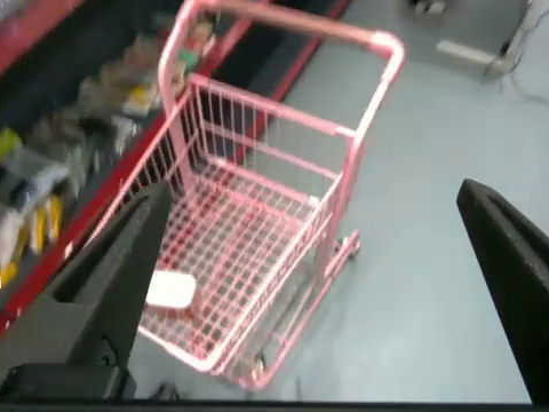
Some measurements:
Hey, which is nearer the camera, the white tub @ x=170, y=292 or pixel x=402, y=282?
the white tub @ x=170, y=292
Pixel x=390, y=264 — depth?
1.34 meters
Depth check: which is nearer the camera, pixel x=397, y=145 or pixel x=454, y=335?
pixel x=454, y=335
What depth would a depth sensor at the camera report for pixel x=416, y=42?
1.81 meters
